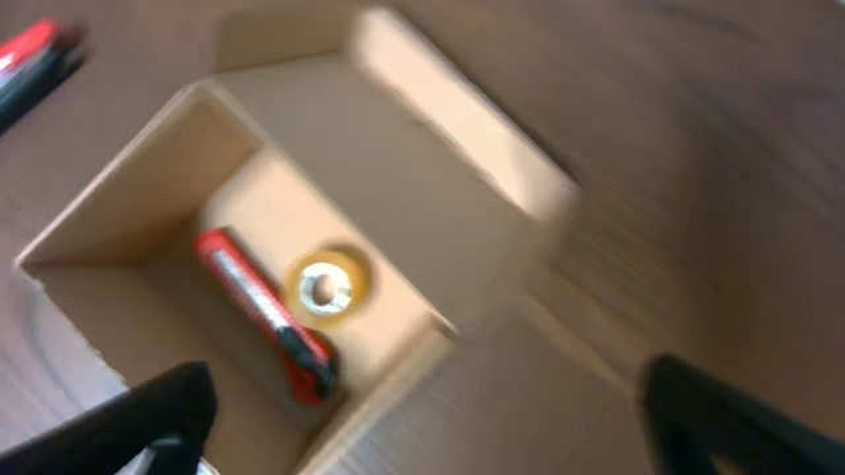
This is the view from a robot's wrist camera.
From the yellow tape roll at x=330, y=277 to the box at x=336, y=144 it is 10.2 cm.
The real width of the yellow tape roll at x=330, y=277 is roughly 6.1 cm.
